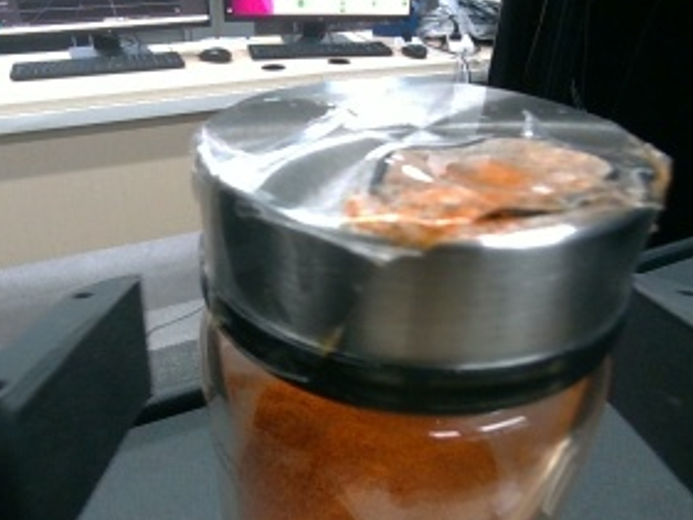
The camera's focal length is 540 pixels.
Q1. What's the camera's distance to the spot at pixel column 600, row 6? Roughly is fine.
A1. Around 0.9 m

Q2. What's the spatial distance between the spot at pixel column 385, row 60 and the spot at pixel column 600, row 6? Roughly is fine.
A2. Around 0.9 m

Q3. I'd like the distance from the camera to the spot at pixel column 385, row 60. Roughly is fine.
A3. Around 1.6 m

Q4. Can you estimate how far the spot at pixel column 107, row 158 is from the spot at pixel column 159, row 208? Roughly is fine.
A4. Around 0.2 m

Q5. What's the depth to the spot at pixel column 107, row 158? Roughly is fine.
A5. Around 1.3 m

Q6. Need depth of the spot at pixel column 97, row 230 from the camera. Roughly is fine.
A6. Around 1.3 m

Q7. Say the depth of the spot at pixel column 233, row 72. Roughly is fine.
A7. Around 1.5 m

